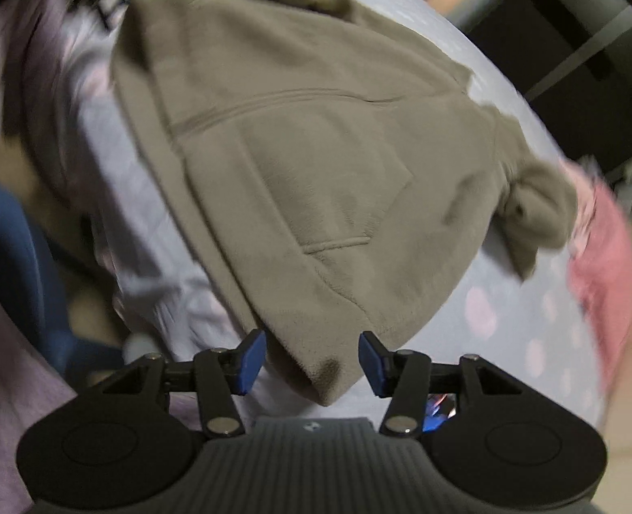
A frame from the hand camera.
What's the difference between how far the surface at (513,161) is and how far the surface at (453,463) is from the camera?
approximately 36.1 cm
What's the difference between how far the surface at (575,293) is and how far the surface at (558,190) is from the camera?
approximately 18.0 cm
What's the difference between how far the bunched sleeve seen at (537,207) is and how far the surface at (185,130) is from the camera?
approximately 12.3 cm
